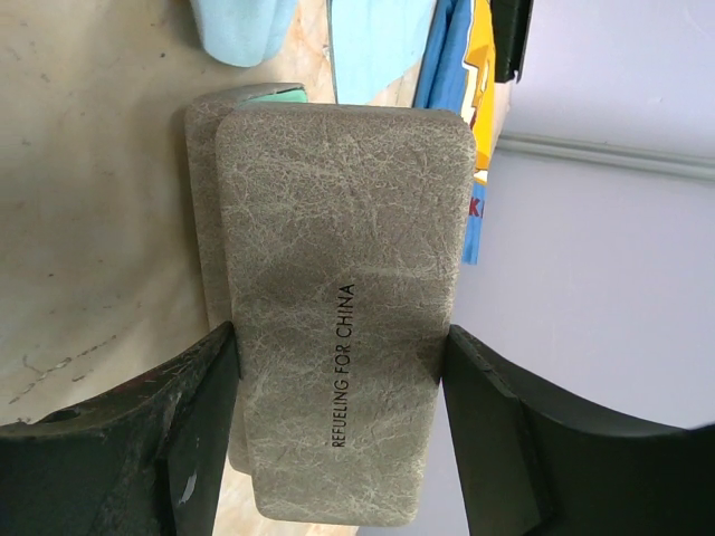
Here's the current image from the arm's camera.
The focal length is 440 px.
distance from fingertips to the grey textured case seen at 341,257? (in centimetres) 4
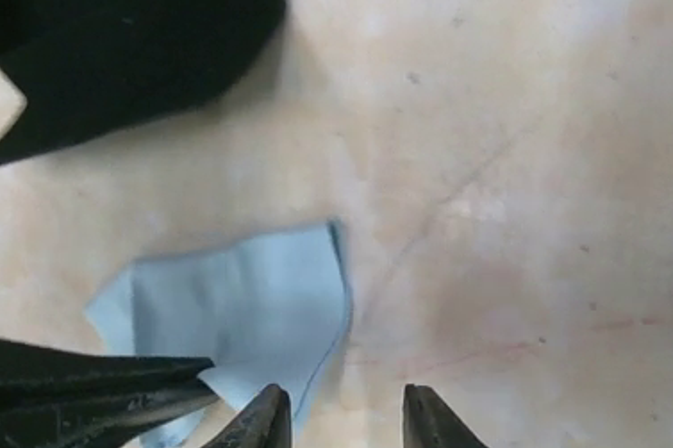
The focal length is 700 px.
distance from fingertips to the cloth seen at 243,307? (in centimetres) 8
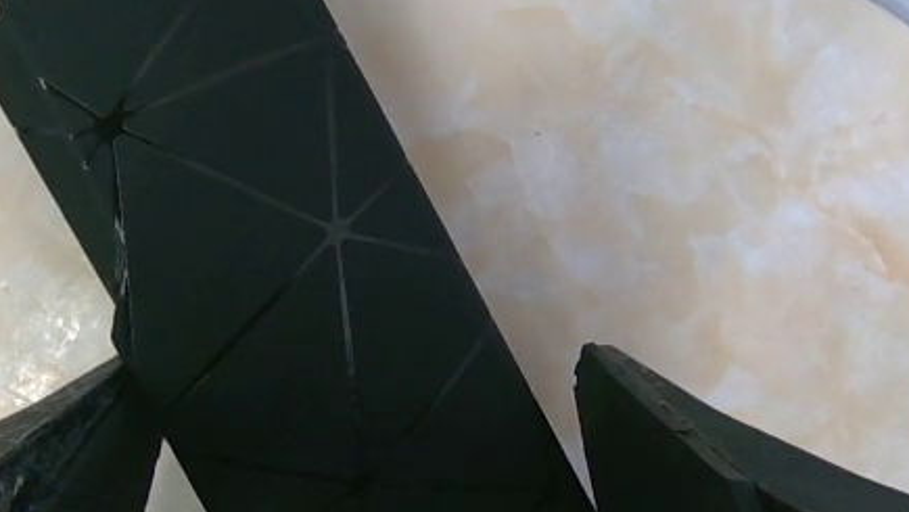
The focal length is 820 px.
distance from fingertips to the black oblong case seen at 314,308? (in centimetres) 3
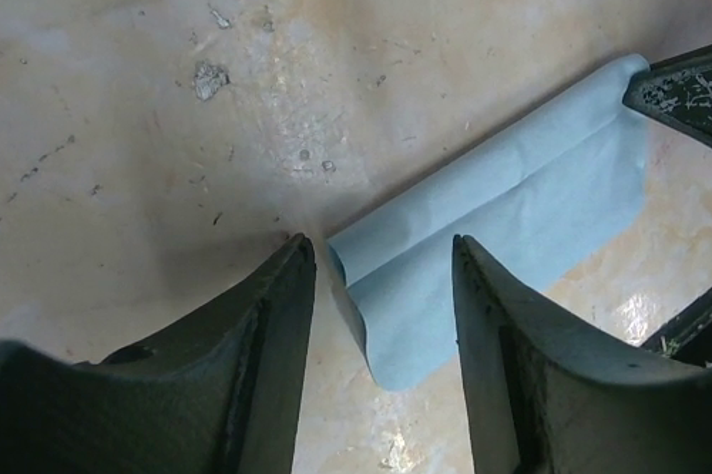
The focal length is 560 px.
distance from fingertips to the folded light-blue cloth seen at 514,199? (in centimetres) 6
